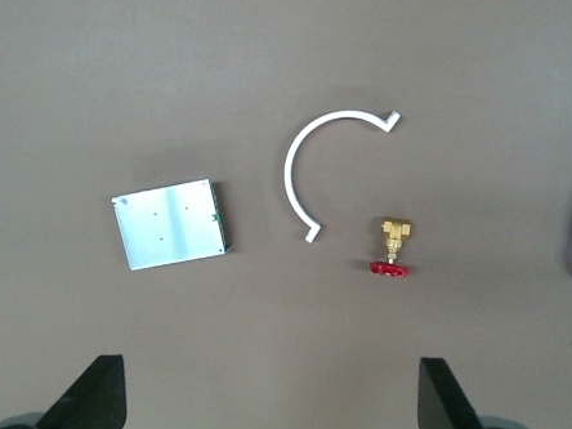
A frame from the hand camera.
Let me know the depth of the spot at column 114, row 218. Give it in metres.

Roughly 0.692 metres.

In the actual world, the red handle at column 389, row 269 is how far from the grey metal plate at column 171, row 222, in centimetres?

Roughly 28.5 centimetres.

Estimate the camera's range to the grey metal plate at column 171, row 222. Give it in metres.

Roughly 0.648 metres.

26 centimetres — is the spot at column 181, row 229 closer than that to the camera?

No.

